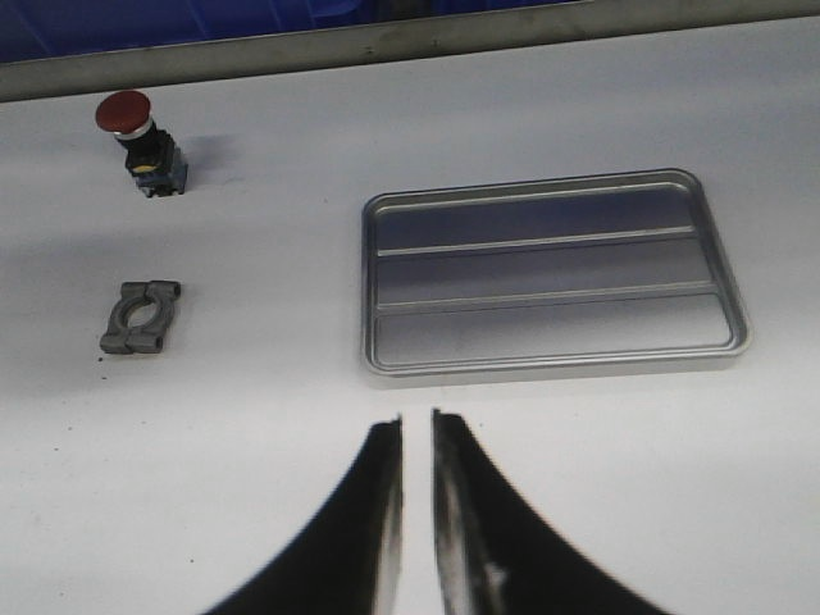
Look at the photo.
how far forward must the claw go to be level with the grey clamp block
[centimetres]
27.7 cm
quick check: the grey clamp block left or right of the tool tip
left
